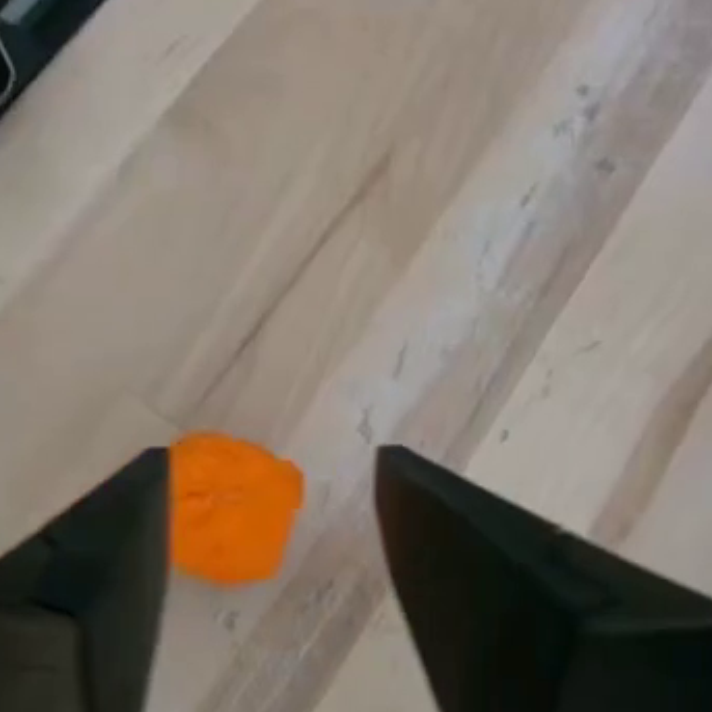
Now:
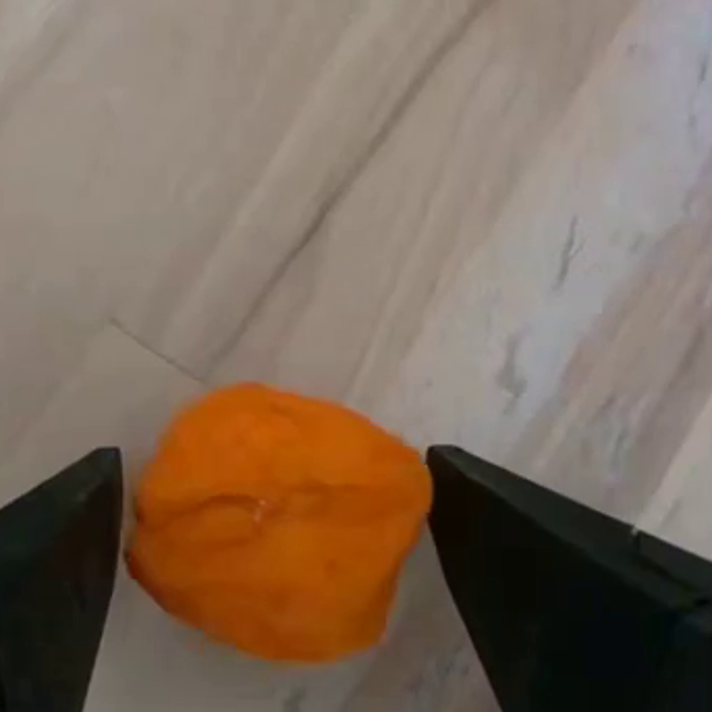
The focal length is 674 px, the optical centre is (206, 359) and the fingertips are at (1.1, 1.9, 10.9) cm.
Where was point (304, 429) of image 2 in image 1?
[236, 456]
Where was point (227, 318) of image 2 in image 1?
[197, 388]
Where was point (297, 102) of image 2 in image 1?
[246, 255]
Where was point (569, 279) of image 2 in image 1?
[403, 371]
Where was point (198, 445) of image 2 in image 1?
[178, 464]
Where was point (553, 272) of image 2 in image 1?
[393, 367]
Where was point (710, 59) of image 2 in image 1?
[492, 239]
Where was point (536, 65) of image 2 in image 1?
[387, 240]
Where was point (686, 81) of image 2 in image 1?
[476, 253]
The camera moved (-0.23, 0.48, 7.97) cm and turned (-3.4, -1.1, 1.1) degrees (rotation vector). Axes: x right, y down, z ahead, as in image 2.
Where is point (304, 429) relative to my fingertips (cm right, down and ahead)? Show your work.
In image 1: (236, 456)
Lens distortion: small
Corrected for the turn = (236, 456) rotated by (3.4, 1.1, -1.1) degrees = (250, 415)
Disparity in x = 250 - 304 = -54 px
Pixels from centre = 250 - 206 = 44 px
Depth = (focal length * move right - pixels from centre * move ahead) / disparity = (674 * (-0.23) - 44 * 7.97) / (-54) = (-155.02 - 350.68) / (-54) = -505.7 / (-54) = 9.4 cm
Right of the camera = (x - centre x) * depth / focal length = (304 - 206) * 9.4 / 674 = 1.4 cm
Down from the camera = (y - centre y) * depth / focal length = (429 - 359) * 9.4 / 674 = 1.0 cm
Offset = (right, down, depth) - fingertips = (1.4, 1.0, 9.4) - (1.1, 1.9, 10.9) = (0.3, -0.9, -1.5) cm
Between the fingers? maybe
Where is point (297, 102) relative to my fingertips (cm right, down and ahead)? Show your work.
In image 1: (246, 255)
Lens distortion: small
Corrected for the turn = (246, 255) rotated by (3.4, 1.1, -1.1) degrees = (257, 213)
Disparity in y = 213 - 102 = 111 px
Pixels from centre = 213 - 359 = -146 px
Depth = (focal length * move down - pixels from centre * move ahead) / disparity = (674 * 0.48 - (-146) * 7.97) / 111 = (323.52 - (-1163.62)) / 111 = 1487.14 / 111 = 13.4 cm
Right of the camera = (x - centre x) * depth / focal length = (297 - 206) * 13.4 / 674 = 1.8 cm
Down from the camera = (y - centre y) * depth / focal length = (102 - 359) * 13.4 / 674 = -5.1 cm
Offset = (right, down, depth) - fingertips = (1.8, -5.1, 13.4) - (1.1, 1.9, 10.9) = (0.7, -7.0, 2.5) cm
Between the fingers? no
